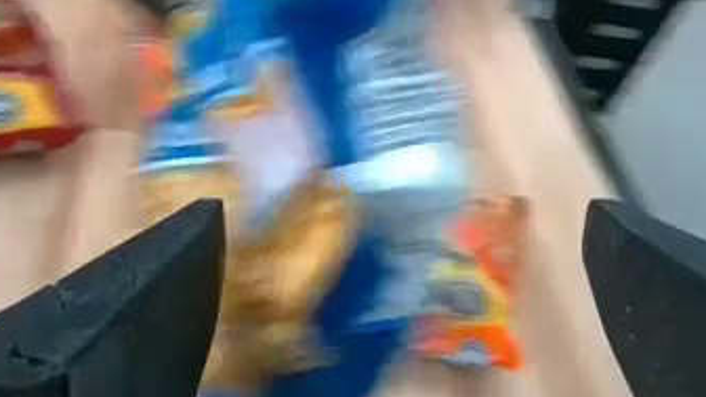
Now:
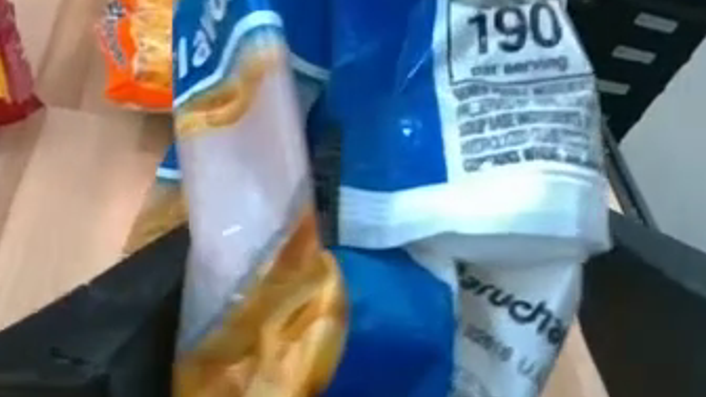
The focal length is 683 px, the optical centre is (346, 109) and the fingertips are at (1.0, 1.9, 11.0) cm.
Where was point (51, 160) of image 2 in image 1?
[101, 176]
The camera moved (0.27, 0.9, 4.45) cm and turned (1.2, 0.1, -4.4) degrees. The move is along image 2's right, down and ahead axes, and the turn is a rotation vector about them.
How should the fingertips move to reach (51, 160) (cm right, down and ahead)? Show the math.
In image 1: (101, 176)
Lens distortion: small
Without the rotation = (101, 176) rotated by (-1.2, -0.1, 4.4) degrees = (94, 171)
Disparity in x = 94 - 51 = 43 px
Pixels from centre = 94 - 346 = -252 px
Depth = (focal length * move right - pixels from centre * move ahead) / disparity = (683 * 0.27 - (-252) * 4.45) / 43 = (184.41 - (-1121.4)) / 43 = 1305.81 / 43 = 30.4 cm
Right of the camera = (x - centre x) * depth / focal length = (51 - 346) * 30.4 / 683 = -13.1 cm
Down from the camera = (y - centre y) * depth / focal length = (160 - 109) * 30.4 / 683 = 2.3 cm
Offset = (right, down, depth) - fingertips = (-13.1, 2.3, 30.4) - (1.0, 1.9, 11.0) = (-14.1, 0.4, 19.4) cm
If I closed now, would that point be between the fingertips? no
